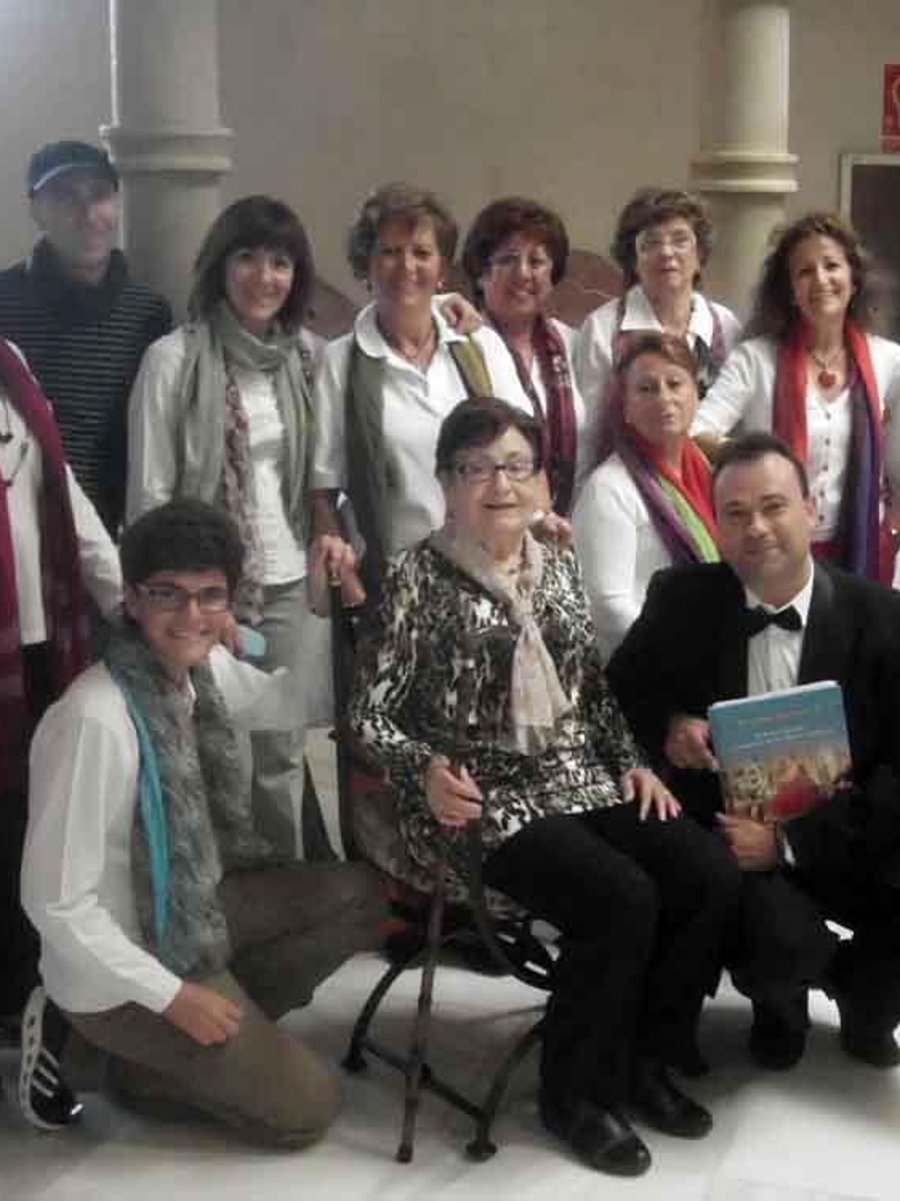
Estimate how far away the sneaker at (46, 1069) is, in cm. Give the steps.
Edges: (35, 988), (62, 1129)
Actual span across the line of sight ≈ 23.9 cm
Apparent span = √((62 − 35)² + (1129 − 988)²) = 144 px
Focal length ≈ 1660 px
Depth = focal length × actual span ÷ apparent span = 1660 × 23.9 ÷ 144 = 275.5 cm
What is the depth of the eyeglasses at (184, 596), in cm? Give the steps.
Edges: (136, 592), (230, 601)
Actual span across the line of sight ≈ 14.4 cm
Apparent span = √((230 − 136)² + (601 − 592)²) = 94 px
Depth = focal length × actual span ÷ apparent span = 1660 × 14.4 ÷ 94 = 254.3 cm
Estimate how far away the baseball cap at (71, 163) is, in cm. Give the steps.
Edges: (24, 182), (118, 171)
Actual span across the line of sight ≈ 20.2 cm
Apparent span = √((118 − 24)² + (182 − 171)²) = 95 px
Depth = focal length × actual span ÷ apparent span = 1660 × 20.2 ÷ 95 = 353.0 cm
